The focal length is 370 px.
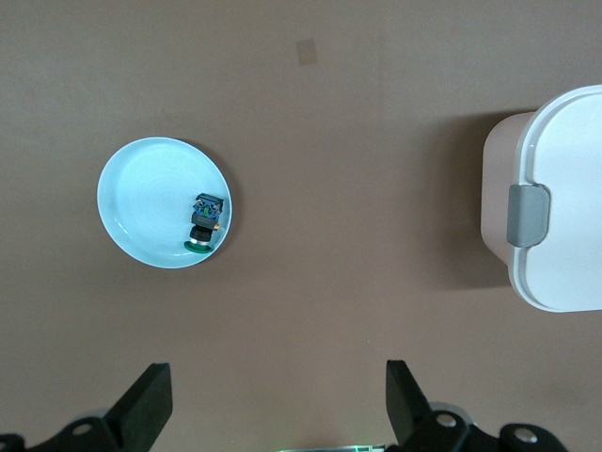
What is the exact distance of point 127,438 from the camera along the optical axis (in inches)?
4.42

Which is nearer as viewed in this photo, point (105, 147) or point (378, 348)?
point (105, 147)

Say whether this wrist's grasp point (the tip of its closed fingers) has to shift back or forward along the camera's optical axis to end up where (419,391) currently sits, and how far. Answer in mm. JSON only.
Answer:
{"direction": "back", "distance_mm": 41}

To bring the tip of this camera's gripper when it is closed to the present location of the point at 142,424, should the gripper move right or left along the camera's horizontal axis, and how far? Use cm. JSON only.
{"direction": "left", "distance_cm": 4.5}

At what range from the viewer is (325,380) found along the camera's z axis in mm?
599

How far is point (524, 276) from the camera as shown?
385 millimetres

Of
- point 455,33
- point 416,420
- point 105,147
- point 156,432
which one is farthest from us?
point 105,147

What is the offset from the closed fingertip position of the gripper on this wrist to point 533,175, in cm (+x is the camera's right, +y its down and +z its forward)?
(23.7, -11.6, 19.2)

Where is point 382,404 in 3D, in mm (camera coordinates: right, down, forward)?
(132, 294, 612)

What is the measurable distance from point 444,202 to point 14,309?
67.1 cm

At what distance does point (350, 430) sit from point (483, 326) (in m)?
0.288

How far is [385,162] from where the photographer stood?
1.646 ft

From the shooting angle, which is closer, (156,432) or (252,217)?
(156,432)

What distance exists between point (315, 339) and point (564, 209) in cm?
37.8

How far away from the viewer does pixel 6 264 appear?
54.1 cm

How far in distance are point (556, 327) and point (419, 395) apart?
1.931ft

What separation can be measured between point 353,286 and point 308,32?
35.4 centimetres

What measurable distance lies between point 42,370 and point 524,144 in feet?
2.477

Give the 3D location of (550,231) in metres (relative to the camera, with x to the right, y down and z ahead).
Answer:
(0.252, 0.001, 0.369)

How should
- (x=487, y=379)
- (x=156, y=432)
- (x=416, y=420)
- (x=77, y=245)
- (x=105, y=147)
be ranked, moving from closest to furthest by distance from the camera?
(x=416, y=420) → (x=156, y=432) → (x=105, y=147) → (x=77, y=245) → (x=487, y=379)

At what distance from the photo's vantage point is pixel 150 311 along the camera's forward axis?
56.3cm

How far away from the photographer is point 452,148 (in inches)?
19.53

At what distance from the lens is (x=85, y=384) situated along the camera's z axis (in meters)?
0.600

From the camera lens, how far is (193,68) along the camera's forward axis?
0.467 m

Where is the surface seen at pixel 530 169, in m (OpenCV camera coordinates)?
(0.224, -0.059, 0.357)

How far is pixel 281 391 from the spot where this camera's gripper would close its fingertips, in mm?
486

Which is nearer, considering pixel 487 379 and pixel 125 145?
pixel 125 145
